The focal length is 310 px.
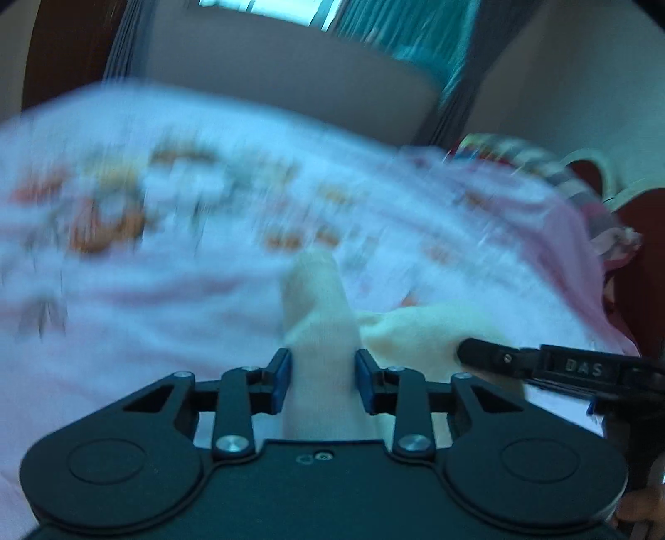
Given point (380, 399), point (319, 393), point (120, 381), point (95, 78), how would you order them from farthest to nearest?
point (95, 78), point (120, 381), point (319, 393), point (380, 399)

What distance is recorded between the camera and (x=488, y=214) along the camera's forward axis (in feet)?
2.392

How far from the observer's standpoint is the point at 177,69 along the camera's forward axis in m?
1.246

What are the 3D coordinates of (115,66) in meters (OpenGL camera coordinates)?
(-1.101, 1.134, -1.041)

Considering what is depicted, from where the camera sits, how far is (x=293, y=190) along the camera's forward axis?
18.24 inches

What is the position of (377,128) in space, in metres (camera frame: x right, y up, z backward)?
(0.299, 0.878, -1.597)

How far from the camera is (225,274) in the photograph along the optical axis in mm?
274

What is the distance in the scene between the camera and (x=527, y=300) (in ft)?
1.615

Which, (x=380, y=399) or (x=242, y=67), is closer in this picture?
(x=380, y=399)

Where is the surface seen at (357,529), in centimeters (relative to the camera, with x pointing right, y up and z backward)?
(0.5, -4.1, -3.9)

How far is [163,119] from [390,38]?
1.718m

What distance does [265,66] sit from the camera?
1325mm

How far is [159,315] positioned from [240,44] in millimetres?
1659

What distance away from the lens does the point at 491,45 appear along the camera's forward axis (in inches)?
47.53

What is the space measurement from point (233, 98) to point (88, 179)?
1.399 m

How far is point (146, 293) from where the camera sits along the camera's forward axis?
226 millimetres

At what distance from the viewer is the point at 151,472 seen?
0.046 metres

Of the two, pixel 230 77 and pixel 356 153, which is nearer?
pixel 356 153

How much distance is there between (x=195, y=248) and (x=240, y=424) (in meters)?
0.252

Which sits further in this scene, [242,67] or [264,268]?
[242,67]

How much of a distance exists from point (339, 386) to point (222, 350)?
119mm

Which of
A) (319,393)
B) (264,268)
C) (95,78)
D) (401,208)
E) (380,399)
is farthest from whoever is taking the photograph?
(95,78)

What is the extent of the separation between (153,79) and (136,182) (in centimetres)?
151.5
